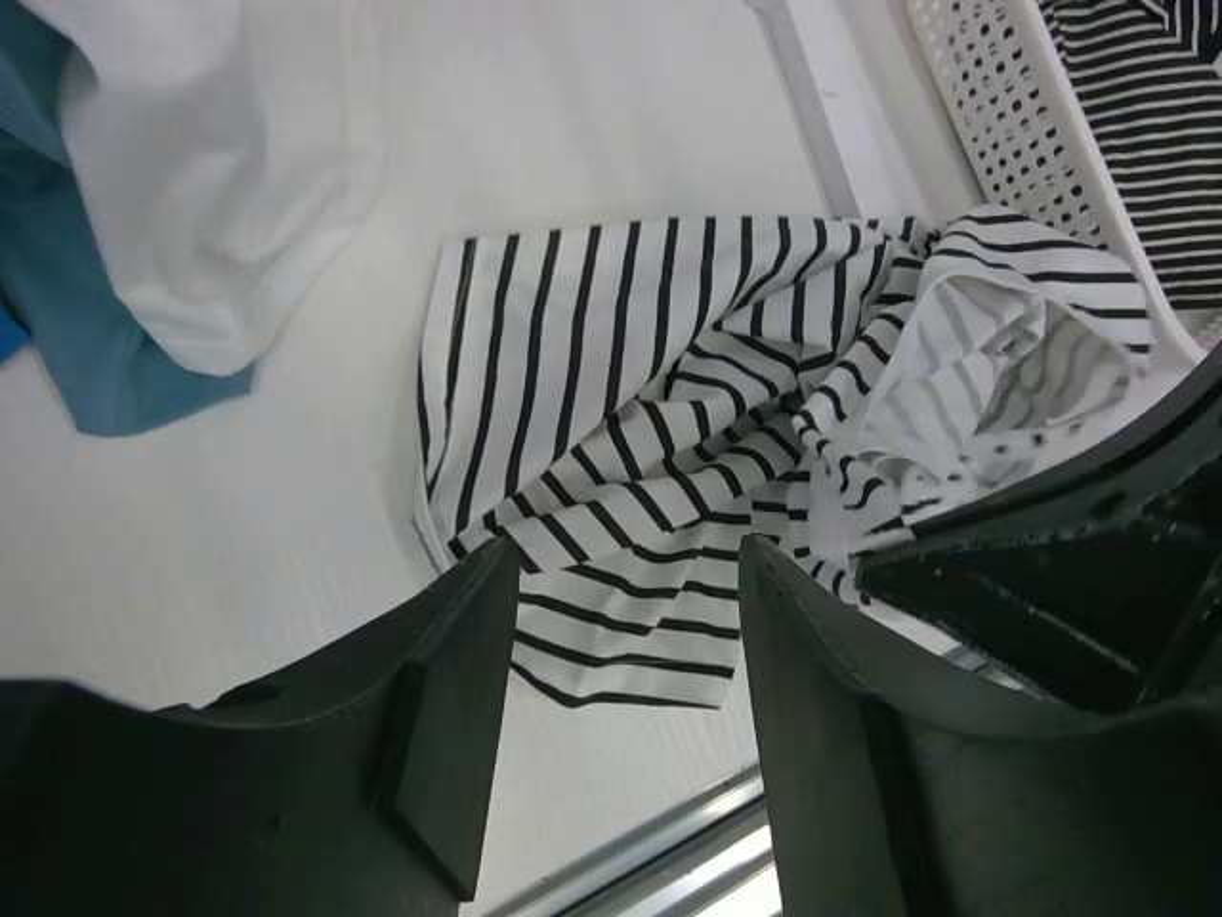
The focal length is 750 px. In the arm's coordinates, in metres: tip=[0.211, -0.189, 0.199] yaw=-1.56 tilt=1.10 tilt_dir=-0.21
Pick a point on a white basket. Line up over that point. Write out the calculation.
White basket: at (990, 52)
Where the gripper would land: (459, 578)
Error right in the image ≈ 0.272 m
Error up in the image ≈ 0.292 m
Image right, in the arm's axes = (cos(yaw), sin(yaw)) = (cos(-1.56), sin(-1.56)) = (0.011, -1.000)
Image up, in the arm's axes = (-sin(yaw), cos(yaw)) = (1.000, 0.011)
Move = error right · image right + error up · image up = 0.272 · (0.011, -1.000) + 0.292 · (1.000, 0.011) = (0.295, -0.269) m
Target = tip + move = (0.211, -0.189) + (0.295, -0.269) = (0.506, -0.458) m
Distance to move = √(0.295² + (-0.269)²) = 0.399 m
Lined up before the move (within 0.02 m)? 0.399 ≥ 0.02, so no
